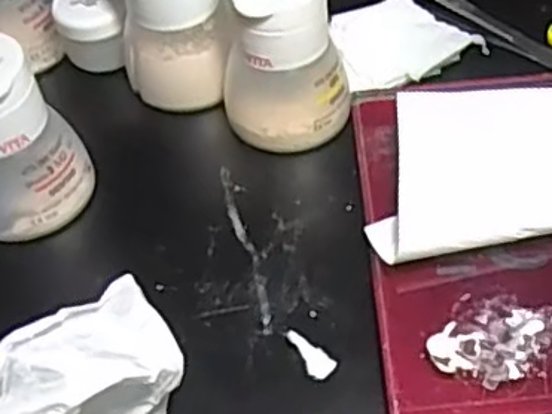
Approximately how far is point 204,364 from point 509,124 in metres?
0.14

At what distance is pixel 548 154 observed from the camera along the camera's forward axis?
29.9 cm

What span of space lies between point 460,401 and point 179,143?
0.17 m

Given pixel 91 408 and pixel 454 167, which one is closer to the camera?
pixel 91 408

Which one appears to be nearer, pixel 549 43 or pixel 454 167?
pixel 454 167

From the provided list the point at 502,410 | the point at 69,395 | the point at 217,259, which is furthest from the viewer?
the point at 217,259

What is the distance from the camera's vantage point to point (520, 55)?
0.36 meters

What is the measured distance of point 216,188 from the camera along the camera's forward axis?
33.9 centimetres

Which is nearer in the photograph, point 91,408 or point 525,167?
point 91,408

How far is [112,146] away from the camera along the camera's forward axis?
39.0cm

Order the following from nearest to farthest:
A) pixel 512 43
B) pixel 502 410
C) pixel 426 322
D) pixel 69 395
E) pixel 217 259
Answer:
pixel 69 395, pixel 502 410, pixel 426 322, pixel 217 259, pixel 512 43

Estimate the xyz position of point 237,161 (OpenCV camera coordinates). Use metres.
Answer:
(-0.015, -0.018, 0.348)

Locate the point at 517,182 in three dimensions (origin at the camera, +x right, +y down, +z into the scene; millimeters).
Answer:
(84, -9, 294)

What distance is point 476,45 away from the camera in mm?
364

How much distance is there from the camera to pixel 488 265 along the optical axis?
0.964 ft

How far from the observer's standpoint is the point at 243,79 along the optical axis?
339mm

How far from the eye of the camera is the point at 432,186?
0.29 meters

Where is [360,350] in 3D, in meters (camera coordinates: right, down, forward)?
(0.028, 0.048, 0.283)

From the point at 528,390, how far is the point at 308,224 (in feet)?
0.35

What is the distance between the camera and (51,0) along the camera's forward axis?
38.4cm

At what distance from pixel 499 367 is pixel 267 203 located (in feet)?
0.37

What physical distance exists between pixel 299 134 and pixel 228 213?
43mm

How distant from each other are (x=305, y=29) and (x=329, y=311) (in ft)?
0.34
